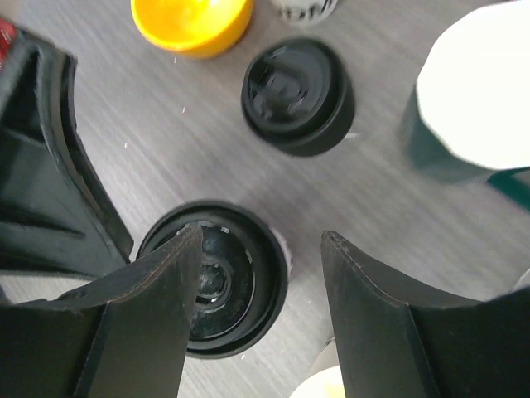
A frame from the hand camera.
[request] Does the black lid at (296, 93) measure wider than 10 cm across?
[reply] nope
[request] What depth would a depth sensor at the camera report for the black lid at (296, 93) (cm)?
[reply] 24.3 cm
